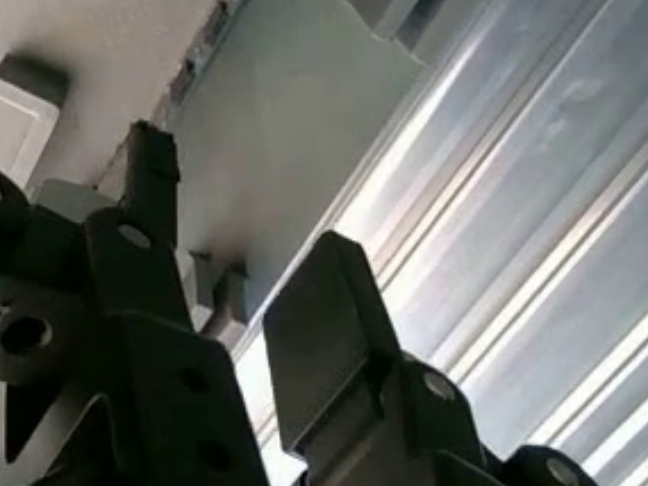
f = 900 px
Input: Could you tell me how far apart pixel (85, 430) and pixel (635, 260) really are?
(a) 0.207 meters (b) 0.379 meters
Output: a
Input: Out of pixel (508, 101) and pixel (574, 334), which is closer in?
(a) pixel (508, 101) (b) pixel (574, 334)
Output: a
Input: dist pixel (237, 44) to pixel (508, 101)?
(a) 0.070 meters (b) 0.173 meters (c) 0.110 meters
Output: a
Input: Distance of pixel (594, 96) from the lens?
(a) 0.241 meters (b) 0.420 meters
Output: a
